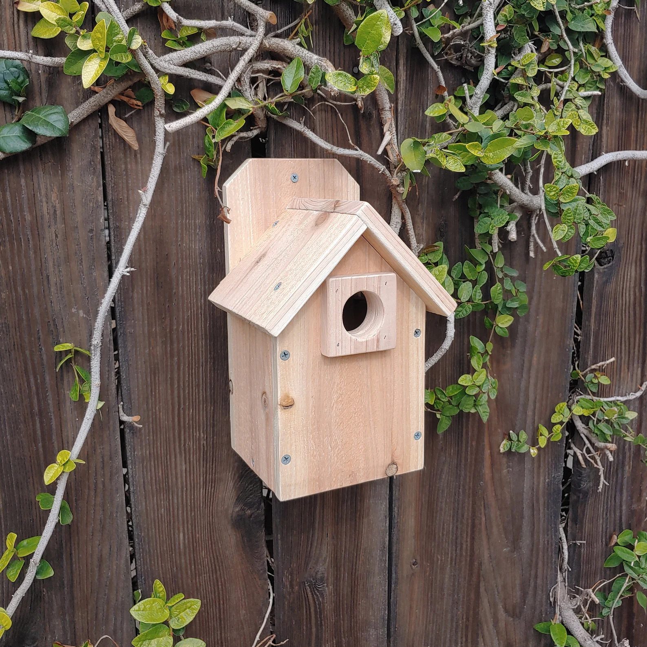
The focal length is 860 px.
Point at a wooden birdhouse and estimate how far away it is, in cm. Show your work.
Pixel: (323, 330)
Edge pixels: (297, 162), (343, 485)
Size in pixels = √((343 - 297)² + (485 - 162)²) = 326 px
Real size ≈ 30.4 cm
Distance = focal length · real size / size in pixels = 860 · 30.4 / 326 = 80.2 cm
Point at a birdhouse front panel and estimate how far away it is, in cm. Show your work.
Pixel: (350, 391)
Edge pixels: (329, 488), (380, 255)
Size in pixels = √((380 - 329)² + (488 - 255)²) = 239 px
Real size ≈ 22.3 cm
Distance = focal length · real size / size in pixels = 860 · 22.3 / 239 = 80.2 cm
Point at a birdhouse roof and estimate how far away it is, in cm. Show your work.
Pixel: (314, 262)
Edge pixels: (209, 297), (405, 246)
Size in pixels = √((405 - 209)² + (297 - 246)²) = 203 px
Real size ≈ 18.2 cm
Distance = focal length · real size / size in pixels = 860 · 18.2 / 203 = 77.1 cm
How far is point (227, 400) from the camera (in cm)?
90.9
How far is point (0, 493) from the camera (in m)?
0.844
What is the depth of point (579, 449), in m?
1.107
